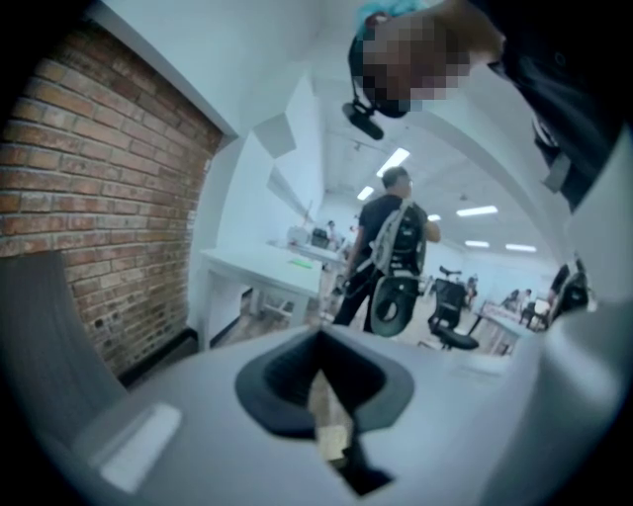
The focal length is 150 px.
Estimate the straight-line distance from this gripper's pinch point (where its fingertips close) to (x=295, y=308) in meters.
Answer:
0.513

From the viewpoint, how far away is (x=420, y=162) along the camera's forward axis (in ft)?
7.910

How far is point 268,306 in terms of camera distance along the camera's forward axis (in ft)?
4.996

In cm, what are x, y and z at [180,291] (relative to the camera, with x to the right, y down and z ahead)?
(-82.9, 22.9, 70.5)

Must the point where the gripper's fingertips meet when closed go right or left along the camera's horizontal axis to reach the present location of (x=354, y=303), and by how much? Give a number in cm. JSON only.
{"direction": "right", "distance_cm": 27.6}

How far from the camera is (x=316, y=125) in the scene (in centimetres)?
179.2

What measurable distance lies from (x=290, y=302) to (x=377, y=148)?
10.561 feet

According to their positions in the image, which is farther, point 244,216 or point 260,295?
point 260,295

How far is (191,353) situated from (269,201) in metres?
1.602

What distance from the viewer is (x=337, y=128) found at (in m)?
2.310

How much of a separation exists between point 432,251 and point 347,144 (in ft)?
12.984

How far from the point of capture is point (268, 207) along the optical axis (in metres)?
1.662

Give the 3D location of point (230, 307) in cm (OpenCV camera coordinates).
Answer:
(-66.8, 42.3, 102.6)

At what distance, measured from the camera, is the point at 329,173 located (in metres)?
4.308

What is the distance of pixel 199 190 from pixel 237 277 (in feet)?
1.850

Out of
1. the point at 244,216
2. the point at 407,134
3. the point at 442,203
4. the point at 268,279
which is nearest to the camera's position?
the point at 268,279

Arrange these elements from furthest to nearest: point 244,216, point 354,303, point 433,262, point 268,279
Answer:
point 433,262 → point 354,303 → point 244,216 → point 268,279

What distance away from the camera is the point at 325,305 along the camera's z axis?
6.826 ft

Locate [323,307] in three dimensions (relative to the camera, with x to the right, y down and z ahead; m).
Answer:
(0.094, 0.780, 2.059)

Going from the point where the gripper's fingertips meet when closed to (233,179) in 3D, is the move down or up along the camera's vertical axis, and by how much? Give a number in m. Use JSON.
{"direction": "up", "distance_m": 0.453}

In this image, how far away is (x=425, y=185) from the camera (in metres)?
3.097

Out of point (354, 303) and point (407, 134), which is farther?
point (407, 134)

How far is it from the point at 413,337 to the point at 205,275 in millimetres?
2653

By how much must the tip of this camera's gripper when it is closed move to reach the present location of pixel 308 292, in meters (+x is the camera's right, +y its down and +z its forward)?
(-0.044, 0.098, 0.461)

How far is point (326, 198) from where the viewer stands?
4.614m

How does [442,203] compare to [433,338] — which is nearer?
[433,338]

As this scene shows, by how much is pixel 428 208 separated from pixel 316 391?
17.566ft
